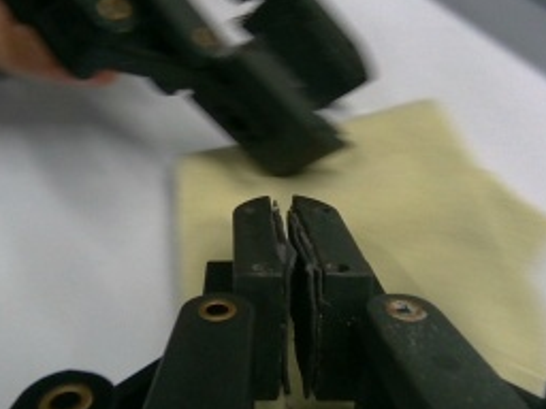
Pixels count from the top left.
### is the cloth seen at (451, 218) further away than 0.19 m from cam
no

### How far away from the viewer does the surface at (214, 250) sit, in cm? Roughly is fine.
12 cm

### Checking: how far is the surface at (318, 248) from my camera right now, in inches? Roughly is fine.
3 in

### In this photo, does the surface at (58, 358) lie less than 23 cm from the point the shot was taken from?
yes

